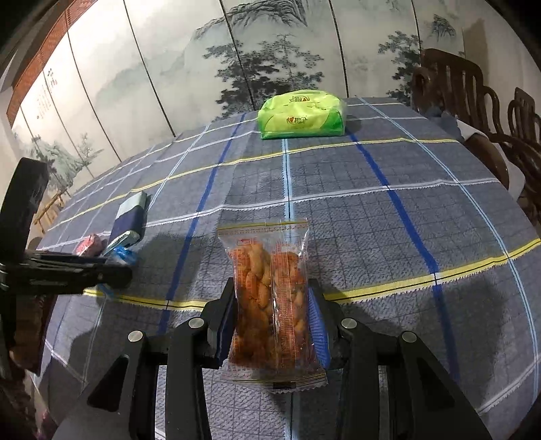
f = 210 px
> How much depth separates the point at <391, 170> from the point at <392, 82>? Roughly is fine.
578 millimetres
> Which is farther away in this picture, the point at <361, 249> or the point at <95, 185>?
the point at <95, 185>
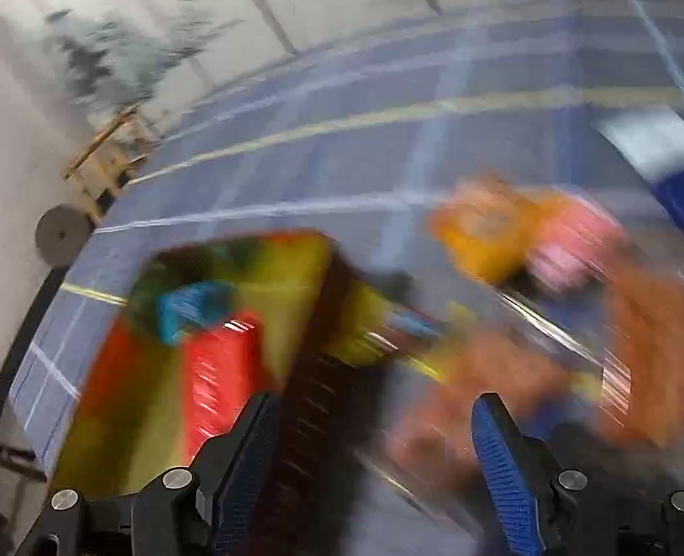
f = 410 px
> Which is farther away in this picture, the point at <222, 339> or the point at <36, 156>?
the point at <36, 156>
